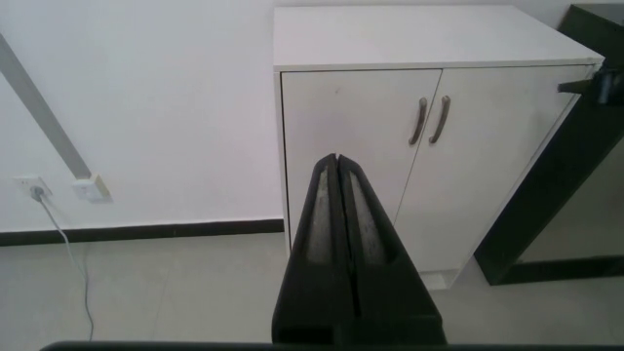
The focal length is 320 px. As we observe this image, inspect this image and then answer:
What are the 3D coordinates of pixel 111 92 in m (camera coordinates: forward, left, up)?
(0.860, 0.543, 0.244)

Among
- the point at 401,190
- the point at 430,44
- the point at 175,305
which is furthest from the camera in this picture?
the point at 175,305

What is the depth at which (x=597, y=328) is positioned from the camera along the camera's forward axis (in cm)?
112.4

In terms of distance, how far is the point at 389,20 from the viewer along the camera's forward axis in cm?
67.0

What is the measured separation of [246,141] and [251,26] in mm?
357

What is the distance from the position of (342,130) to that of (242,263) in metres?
0.840

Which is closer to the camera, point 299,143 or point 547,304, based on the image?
point 299,143

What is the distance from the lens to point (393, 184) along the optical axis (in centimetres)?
74.8

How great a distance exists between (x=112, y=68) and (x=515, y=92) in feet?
3.075

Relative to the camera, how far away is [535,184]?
932mm

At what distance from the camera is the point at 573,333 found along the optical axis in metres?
1.108

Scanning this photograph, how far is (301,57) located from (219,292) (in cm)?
95.7

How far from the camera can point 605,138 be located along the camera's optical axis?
719 millimetres

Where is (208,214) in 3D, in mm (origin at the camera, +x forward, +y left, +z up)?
(1254, 404, -131)

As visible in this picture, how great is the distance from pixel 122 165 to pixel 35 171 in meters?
0.284

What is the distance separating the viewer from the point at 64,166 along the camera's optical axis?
102.6cm

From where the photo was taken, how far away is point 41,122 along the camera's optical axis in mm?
886

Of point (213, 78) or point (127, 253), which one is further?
point (127, 253)

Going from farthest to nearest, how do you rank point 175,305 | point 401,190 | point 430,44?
point 175,305, point 401,190, point 430,44

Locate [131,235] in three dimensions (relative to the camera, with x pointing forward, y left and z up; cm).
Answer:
(128.9, 73.2, -22.2)

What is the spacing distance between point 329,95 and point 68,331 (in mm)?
1218

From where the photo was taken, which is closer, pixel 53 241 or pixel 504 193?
pixel 504 193

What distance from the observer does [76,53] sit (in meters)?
0.783
